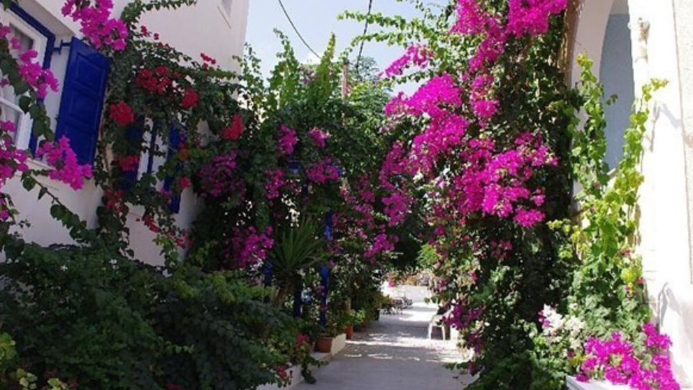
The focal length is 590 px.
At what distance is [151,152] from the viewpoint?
194 inches

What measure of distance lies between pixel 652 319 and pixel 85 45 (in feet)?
13.6

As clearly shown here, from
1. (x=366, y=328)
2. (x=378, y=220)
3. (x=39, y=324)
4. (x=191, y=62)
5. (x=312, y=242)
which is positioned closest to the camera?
(x=39, y=324)

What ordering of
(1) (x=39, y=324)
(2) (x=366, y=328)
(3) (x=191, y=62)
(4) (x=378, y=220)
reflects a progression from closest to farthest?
(1) (x=39, y=324)
(3) (x=191, y=62)
(4) (x=378, y=220)
(2) (x=366, y=328)

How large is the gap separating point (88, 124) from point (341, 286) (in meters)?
7.20

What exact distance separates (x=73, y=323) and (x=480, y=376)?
123 inches

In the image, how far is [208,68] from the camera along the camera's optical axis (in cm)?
527

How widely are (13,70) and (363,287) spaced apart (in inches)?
425

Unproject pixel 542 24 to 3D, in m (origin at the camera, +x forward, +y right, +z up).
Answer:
(4.64, 1.54, 1.34)

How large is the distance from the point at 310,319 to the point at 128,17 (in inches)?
241

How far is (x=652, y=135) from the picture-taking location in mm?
3486

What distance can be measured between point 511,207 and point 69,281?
124 inches

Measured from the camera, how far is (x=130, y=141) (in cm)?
471

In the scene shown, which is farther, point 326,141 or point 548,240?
point 326,141

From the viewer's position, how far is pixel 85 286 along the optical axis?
3121mm

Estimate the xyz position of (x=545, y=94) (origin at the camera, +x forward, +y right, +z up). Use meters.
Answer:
(5.02, 1.69, 0.85)

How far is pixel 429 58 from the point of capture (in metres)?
5.68

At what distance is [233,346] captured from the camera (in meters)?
3.57

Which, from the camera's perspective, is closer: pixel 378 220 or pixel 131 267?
pixel 131 267

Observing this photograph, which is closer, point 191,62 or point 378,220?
point 191,62

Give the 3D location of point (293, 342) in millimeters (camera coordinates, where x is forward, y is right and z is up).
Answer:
(4140, -373, -1027)

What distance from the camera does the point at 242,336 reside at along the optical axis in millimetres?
3658

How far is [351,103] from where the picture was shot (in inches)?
281
